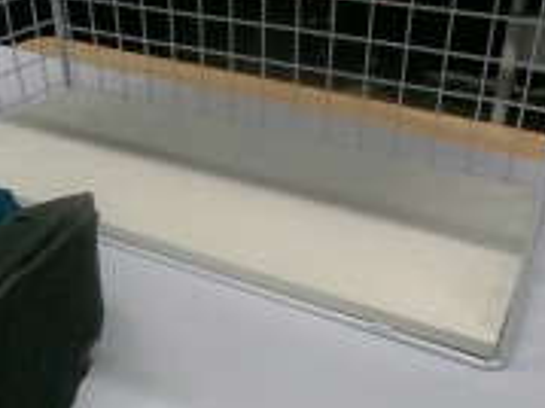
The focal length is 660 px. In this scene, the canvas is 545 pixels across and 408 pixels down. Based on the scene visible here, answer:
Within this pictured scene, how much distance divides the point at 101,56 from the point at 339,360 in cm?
47.0

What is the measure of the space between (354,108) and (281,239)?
0.781 ft

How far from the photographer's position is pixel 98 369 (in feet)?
1.011

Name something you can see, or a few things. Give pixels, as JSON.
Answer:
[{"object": "rack", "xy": [266, 65]}]

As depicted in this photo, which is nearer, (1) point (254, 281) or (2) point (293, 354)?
(2) point (293, 354)

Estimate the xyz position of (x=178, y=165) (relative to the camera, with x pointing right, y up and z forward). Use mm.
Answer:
(-63, 26, 447)

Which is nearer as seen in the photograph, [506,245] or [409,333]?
[409,333]

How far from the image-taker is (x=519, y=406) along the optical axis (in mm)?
286

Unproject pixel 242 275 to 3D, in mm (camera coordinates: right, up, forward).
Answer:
(-16, -38, 356)

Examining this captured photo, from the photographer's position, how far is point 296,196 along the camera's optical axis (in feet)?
1.353

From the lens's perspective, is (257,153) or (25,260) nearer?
(25,260)

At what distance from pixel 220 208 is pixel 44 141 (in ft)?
0.528

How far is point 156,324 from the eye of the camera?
335 mm

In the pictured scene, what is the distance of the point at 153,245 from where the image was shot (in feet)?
1.245

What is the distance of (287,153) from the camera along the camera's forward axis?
0.460 metres

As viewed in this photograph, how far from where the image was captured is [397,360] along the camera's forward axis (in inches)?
12.25

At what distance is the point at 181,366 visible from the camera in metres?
0.309

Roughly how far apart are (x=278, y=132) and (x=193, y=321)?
0.654ft
